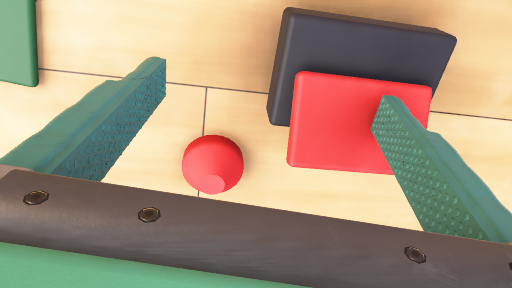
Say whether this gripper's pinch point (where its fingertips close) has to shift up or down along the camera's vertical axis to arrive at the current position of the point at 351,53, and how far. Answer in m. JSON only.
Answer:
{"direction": "up", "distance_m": 0.027}

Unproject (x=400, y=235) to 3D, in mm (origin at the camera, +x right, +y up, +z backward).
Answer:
(34, -21, -79)

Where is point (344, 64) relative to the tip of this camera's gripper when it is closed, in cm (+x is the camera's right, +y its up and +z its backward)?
(4.6, 2.1, -0.8)

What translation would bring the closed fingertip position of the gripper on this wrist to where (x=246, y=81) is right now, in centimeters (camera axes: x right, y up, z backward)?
(-1.7, 1.8, -5.3)

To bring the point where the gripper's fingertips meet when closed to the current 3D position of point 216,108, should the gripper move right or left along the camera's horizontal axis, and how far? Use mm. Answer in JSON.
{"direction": "left", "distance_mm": 41}

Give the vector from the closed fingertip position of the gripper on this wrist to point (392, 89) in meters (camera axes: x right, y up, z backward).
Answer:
(0.076, 0.005, -0.007)

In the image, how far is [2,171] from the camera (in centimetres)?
9.1

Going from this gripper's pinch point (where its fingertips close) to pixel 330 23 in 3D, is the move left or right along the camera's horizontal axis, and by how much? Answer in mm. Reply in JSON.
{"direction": "right", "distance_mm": 34}

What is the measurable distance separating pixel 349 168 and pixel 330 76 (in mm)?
59

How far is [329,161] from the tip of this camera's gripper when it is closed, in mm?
55

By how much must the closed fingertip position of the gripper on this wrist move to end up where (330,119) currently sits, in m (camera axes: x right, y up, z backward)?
(0.036, -0.015, -0.003)

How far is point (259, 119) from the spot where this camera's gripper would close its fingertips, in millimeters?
72

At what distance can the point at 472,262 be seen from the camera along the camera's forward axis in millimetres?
75

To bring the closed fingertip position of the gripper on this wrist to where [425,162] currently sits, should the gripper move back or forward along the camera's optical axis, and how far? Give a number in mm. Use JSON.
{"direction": "back", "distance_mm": 65}

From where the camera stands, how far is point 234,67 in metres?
0.253

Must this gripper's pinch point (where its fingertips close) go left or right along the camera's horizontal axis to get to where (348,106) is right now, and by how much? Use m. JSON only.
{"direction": "right", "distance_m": 0.048}

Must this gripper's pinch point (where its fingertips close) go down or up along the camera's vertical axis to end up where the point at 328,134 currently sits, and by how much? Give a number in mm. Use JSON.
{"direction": "down", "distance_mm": 24}

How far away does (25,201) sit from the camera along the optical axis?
7.1 centimetres

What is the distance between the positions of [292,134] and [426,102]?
3.51 inches

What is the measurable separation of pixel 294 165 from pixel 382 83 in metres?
0.075
